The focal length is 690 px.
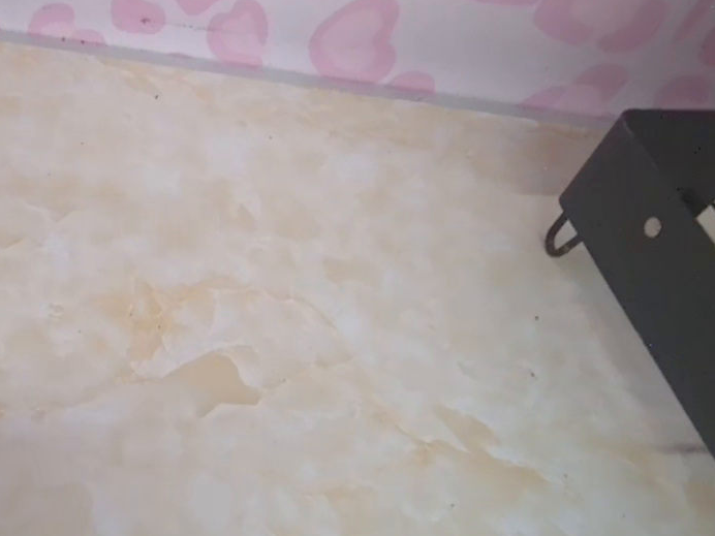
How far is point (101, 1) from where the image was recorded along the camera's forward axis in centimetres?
44.3

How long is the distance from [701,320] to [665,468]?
6.4cm

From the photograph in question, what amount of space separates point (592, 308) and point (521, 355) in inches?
2.24

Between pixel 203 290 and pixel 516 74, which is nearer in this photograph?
pixel 203 290

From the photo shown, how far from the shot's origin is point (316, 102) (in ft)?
1.505

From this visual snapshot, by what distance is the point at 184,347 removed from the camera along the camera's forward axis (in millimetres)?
312

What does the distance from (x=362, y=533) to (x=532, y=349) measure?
0.136 meters

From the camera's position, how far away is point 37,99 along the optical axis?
381 millimetres

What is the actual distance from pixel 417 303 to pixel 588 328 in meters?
0.086

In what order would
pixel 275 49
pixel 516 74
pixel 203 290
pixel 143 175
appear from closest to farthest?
1. pixel 203 290
2. pixel 143 175
3. pixel 275 49
4. pixel 516 74

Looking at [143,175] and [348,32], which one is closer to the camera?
[143,175]

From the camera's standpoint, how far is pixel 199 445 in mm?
285

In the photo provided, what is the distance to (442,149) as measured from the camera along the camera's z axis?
46.6 cm

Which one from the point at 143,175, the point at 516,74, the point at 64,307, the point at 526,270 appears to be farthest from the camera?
the point at 516,74

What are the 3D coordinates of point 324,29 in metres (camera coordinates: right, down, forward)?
(-0.026, -0.146, 0.487)

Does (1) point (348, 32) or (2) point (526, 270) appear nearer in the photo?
(2) point (526, 270)

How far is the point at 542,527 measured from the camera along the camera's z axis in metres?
0.323

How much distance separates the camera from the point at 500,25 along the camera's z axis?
1.672 feet

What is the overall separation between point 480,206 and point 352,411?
0.164 metres

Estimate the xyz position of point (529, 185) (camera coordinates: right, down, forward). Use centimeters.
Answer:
(8.9, -4.3, 46.7)

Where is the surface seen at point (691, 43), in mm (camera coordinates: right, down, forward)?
(191, -128, 544)

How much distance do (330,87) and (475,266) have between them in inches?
6.51

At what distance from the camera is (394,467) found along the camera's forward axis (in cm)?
31.5
